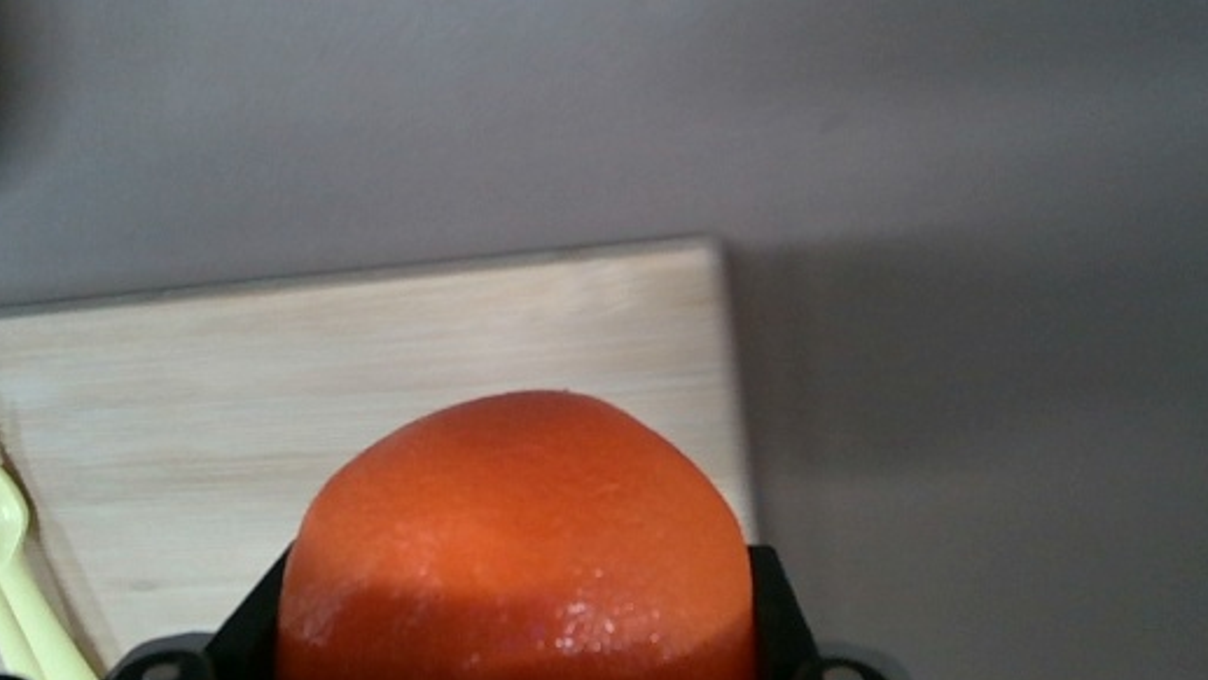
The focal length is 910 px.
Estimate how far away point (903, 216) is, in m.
0.26
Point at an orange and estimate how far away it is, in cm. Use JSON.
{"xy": [517, 627], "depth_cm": 11.3}
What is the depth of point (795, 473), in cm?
28.7
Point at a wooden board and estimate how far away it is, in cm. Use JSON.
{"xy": [169, 428], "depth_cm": 31.0}
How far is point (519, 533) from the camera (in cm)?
11.8
